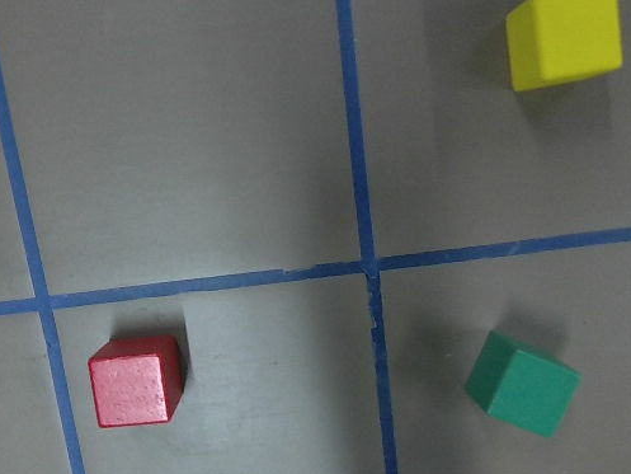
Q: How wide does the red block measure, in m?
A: 0.06
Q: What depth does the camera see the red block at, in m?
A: 0.39
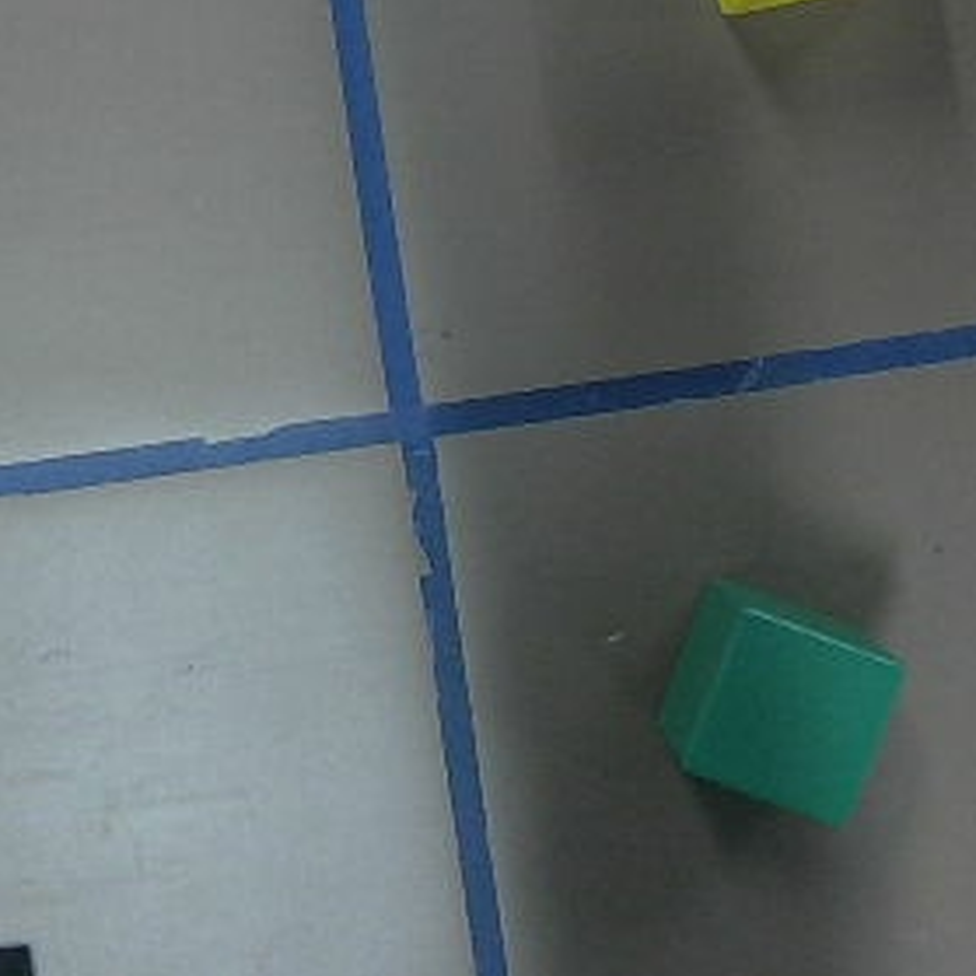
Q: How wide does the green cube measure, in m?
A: 0.06
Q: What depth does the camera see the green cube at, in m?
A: 0.45
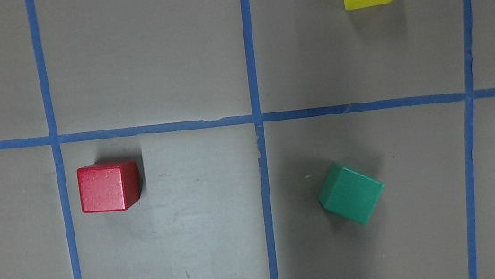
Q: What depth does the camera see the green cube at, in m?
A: 0.44
